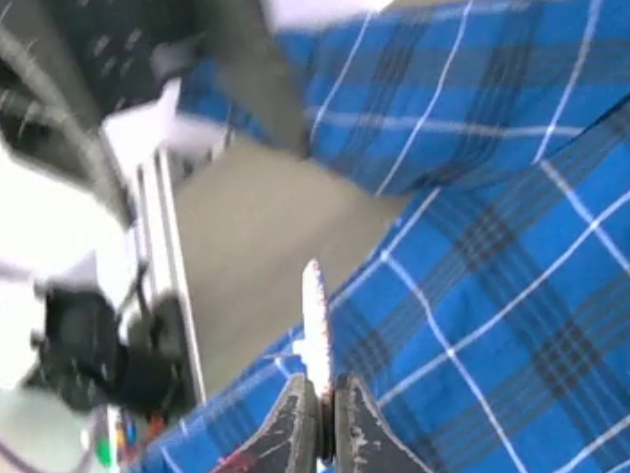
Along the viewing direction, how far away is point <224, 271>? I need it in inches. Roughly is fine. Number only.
26
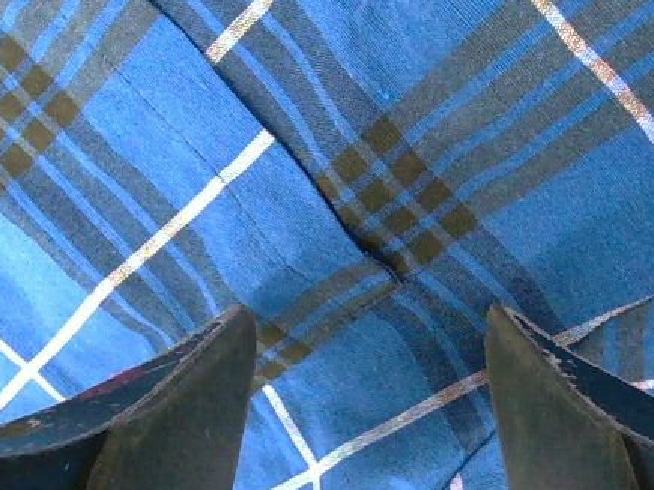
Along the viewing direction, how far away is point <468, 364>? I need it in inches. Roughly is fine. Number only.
6
